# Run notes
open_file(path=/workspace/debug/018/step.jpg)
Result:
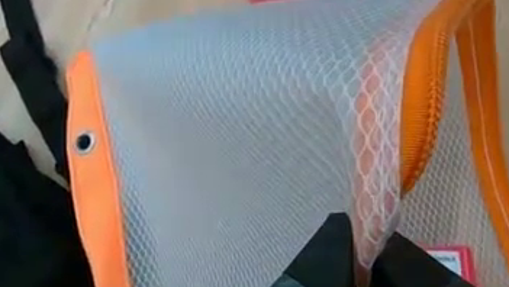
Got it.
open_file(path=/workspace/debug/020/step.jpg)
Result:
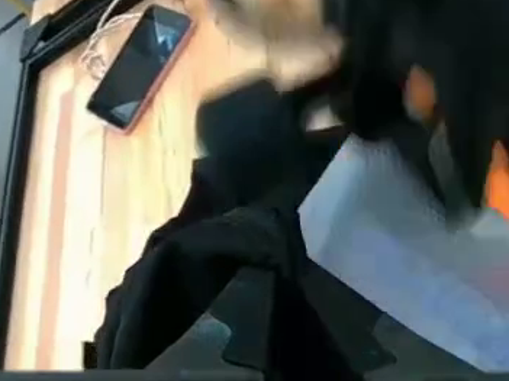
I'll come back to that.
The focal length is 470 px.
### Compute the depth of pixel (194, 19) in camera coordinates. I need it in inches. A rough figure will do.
Depth: 21 inches.

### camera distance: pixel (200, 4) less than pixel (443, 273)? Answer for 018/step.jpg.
no

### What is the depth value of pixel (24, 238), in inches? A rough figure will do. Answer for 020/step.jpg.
That's 22 inches.

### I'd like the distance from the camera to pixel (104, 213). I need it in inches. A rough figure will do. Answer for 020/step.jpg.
That's 20 inches.

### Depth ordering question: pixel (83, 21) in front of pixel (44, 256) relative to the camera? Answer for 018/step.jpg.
no

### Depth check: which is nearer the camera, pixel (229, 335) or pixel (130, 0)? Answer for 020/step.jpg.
Looks like pixel (229, 335).

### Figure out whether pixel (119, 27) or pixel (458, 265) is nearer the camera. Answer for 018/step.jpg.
Pixel (458, 265) sits closer.

